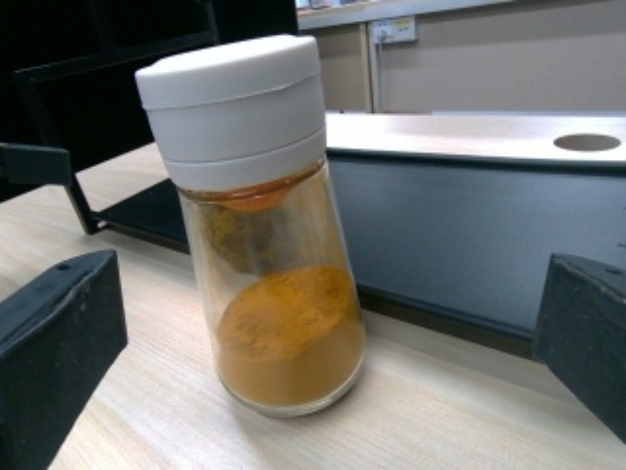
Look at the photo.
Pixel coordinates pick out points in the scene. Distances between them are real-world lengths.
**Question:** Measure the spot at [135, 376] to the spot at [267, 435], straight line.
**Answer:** approximately 7.7 centimeters

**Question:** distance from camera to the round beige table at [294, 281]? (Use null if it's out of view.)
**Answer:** null

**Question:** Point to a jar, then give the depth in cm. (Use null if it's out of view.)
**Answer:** [268, 226], 13.1 centimeters

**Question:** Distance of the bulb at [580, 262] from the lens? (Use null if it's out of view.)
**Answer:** null

